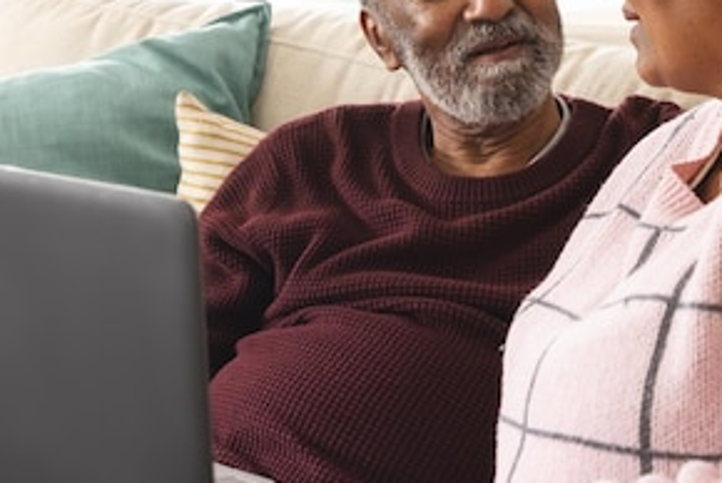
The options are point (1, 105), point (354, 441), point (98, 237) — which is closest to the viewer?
point (98, 237)

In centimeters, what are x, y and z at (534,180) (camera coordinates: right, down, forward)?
(16, -6, 177)

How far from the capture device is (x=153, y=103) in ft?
7.26

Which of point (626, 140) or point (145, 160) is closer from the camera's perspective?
point (626, 140)

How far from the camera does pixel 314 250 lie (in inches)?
72.3

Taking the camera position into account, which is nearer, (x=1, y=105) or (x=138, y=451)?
(x=138, y=451)

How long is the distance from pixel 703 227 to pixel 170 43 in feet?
3.83

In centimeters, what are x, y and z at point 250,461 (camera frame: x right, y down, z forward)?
(-10, 20, 168)

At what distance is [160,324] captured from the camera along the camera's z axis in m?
1.18

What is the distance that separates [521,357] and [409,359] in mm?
268

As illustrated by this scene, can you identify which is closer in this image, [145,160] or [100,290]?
[100,290]

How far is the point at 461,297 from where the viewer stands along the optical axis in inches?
67.3

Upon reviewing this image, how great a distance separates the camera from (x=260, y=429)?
1.68 metres

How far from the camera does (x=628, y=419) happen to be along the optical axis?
1211 mm

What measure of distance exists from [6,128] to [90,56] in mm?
340

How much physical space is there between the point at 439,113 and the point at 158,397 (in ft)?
2.50

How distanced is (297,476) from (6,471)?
1.08ft

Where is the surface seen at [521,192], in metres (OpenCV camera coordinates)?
(0.15, -0.05, 1.76)

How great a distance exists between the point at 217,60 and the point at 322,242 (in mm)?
512

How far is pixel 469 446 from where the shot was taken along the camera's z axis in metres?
1.61

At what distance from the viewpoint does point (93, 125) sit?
7.13ft

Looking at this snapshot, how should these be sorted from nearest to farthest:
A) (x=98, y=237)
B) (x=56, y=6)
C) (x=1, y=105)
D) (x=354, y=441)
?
(x=98, y=237) < (x=354, y=441) < (x=1, y=105) < (x=56, y=6)

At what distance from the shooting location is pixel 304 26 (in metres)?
2.34
